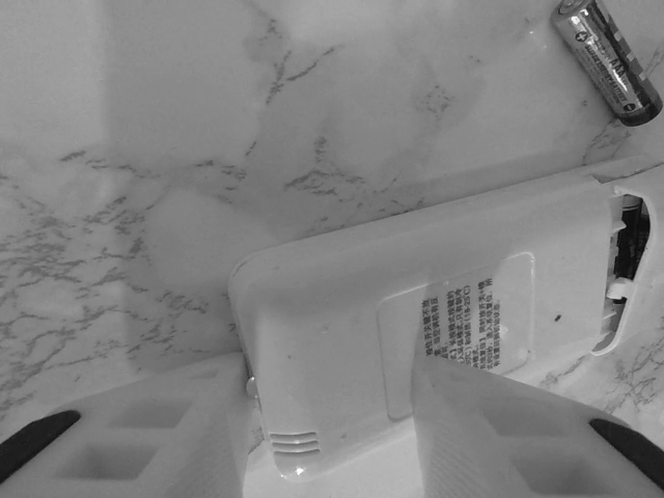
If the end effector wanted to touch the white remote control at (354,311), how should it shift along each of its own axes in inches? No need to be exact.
Right 0 in, up 1 in, back 0 in.
